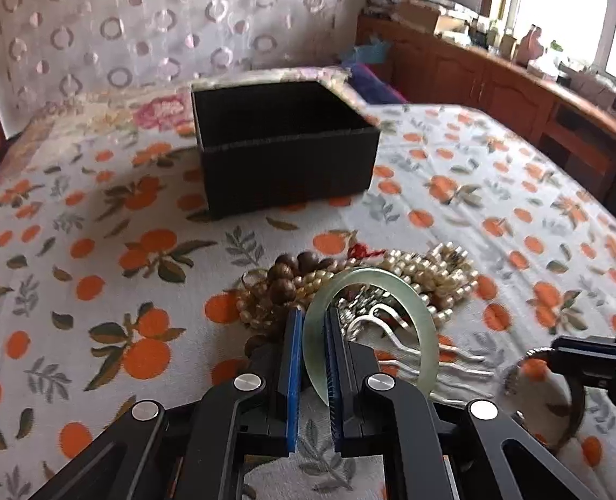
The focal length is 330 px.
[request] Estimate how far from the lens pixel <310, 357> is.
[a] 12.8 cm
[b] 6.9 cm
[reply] [a]
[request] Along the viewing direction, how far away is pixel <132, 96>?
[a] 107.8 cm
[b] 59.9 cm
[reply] [a]
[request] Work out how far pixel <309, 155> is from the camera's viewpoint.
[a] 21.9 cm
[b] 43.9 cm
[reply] [a]
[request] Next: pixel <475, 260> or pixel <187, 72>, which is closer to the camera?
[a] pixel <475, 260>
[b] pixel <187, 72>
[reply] [a]
